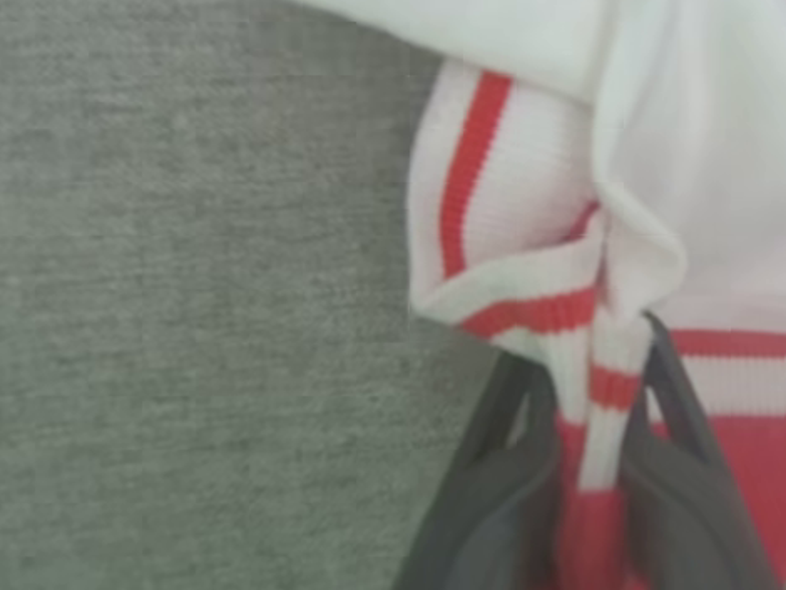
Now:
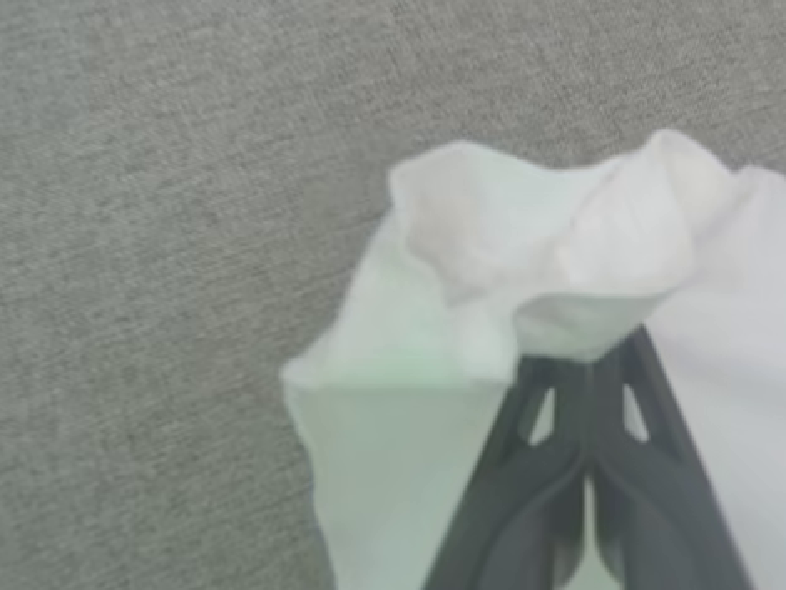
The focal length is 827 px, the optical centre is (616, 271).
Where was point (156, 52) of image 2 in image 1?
out of view
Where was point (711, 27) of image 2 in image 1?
out of view
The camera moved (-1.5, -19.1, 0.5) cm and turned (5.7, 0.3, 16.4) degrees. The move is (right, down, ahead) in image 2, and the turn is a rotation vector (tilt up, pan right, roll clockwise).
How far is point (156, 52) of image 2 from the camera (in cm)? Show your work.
In image 1: out of view, so can't triangulate
Depth by eye: about 18.2 cm
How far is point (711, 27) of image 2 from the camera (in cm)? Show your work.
In image 1: out of view, so can't triangulate
Depth by eye: about 21.2 cm
